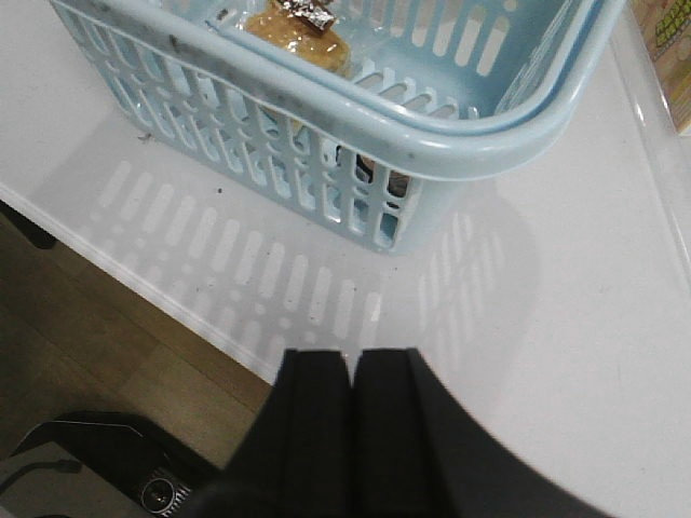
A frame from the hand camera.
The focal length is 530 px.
(1) Tell me whether the point at column 31, row 423 is closer to the camera than the point at column 355, row 362.
[A] Yes
[B] No
Solution: B
(2) Now determine: the point at column 356, row 262 or the point at column 236, row 22, which is farther from the camera?
[A] the point at column 356, row 262
[B] the point at column 236, row 22
Solution: B
(3) Tell me the distance from the camera to the point at column 357, row 330.
[A] 0.081 m
[B] 0.171 m
[C] 0.038 m
[D] 0.362 m
Solution: D
